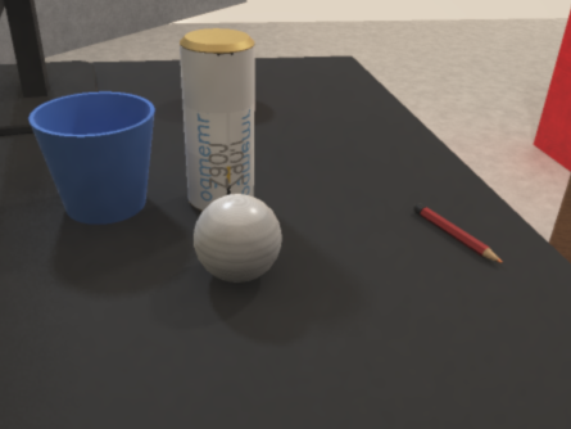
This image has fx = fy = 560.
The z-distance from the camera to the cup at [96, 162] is 15.3 inches.
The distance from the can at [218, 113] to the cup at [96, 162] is 3.6 inches.
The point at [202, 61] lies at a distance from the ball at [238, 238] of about 5.0 inches.
